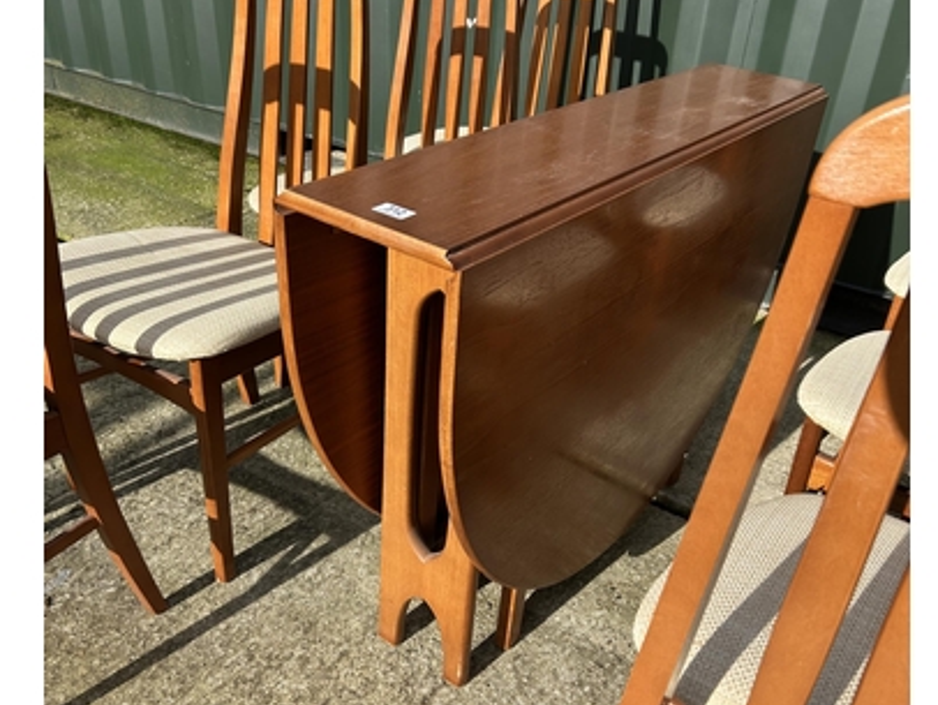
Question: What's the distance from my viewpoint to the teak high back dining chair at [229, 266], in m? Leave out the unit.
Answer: 1.94

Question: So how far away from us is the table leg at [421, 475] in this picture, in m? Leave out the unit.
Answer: 1.64

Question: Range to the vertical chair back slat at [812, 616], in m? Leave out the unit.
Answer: 1.00

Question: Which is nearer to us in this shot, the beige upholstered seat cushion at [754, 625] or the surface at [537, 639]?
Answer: beige upholstered seat cushion at [754, 625]

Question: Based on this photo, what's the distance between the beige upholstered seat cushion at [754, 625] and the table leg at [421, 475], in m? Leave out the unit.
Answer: 0.56

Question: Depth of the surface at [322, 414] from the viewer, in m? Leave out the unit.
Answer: 1.56

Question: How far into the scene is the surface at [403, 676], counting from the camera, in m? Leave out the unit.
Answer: 1.73

